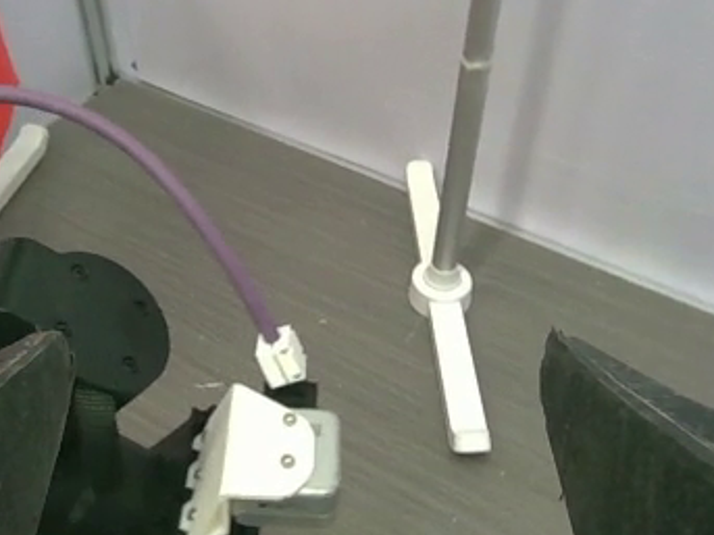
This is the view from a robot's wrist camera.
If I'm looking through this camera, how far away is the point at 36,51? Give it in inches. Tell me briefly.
Roughly 39 inches from the viewpoint.
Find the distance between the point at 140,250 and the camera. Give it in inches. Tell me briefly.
Somewhere near 32 inches.
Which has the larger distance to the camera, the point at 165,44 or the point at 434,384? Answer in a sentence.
The point at 165,44 is more distant.
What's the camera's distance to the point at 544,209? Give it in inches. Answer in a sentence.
It's 33 inches away.
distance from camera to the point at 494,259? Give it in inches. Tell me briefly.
Depth: 33 inches.
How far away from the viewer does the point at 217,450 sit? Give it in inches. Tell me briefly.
Around 13 inches.
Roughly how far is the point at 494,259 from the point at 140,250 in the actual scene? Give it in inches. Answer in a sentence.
I'd say 14 inches.
